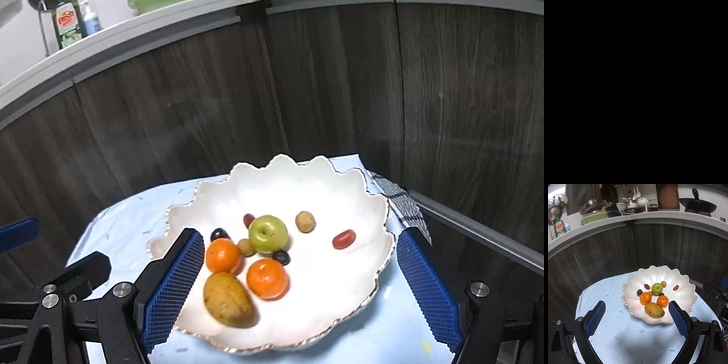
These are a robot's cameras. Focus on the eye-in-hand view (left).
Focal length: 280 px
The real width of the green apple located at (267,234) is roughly 47 mm.
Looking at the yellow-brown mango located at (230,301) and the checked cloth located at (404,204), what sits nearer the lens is the yellow-brown mango.
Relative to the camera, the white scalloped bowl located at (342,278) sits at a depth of 288 mm.
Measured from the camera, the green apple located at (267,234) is 321 mm away.
